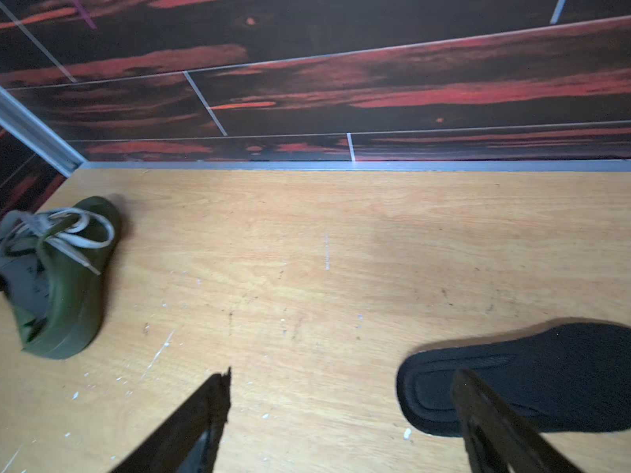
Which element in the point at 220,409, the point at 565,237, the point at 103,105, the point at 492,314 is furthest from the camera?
the point at 103,105

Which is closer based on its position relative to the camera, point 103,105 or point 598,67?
point 598,67

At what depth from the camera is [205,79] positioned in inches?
15.61

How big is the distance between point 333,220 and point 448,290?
174 millimetres

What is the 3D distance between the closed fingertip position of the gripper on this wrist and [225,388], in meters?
0.043

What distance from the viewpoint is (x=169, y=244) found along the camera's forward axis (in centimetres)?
43.7

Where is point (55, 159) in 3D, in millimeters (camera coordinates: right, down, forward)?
(-574, -159, 628)

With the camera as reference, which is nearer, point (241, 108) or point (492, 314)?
point (492, 314)

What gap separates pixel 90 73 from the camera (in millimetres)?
442

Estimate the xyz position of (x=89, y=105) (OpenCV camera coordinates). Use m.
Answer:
(-0.402, -0.219, 0.500)

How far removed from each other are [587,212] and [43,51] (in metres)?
0.786

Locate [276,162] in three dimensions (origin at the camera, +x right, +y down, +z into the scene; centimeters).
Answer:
(-6.8, -12.5, 48.5)

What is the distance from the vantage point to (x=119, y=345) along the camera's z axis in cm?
36.1

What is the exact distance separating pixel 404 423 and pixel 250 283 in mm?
230

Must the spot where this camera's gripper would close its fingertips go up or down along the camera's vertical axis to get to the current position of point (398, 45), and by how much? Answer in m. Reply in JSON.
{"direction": "up", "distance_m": 0.255}

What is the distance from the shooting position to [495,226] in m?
0.314

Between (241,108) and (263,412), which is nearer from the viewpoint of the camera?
(263,412)

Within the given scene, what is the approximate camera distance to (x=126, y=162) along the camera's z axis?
0.612 m

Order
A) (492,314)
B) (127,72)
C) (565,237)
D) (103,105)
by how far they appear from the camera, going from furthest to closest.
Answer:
(103,105) > (127,72) > (565,237) > (492,314)

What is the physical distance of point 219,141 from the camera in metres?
0.495

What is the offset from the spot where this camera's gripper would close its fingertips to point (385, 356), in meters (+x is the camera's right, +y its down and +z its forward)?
(0.066, 0.066, 0.175)

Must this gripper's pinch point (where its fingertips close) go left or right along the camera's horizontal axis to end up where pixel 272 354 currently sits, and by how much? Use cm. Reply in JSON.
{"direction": "left", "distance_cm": 5.4}

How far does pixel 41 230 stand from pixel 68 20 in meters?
0.268

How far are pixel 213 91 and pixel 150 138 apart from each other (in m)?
0.207

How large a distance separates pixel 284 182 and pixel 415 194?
0.213 metres

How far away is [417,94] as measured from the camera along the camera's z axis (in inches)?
13.26

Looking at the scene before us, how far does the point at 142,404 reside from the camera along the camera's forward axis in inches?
12.26
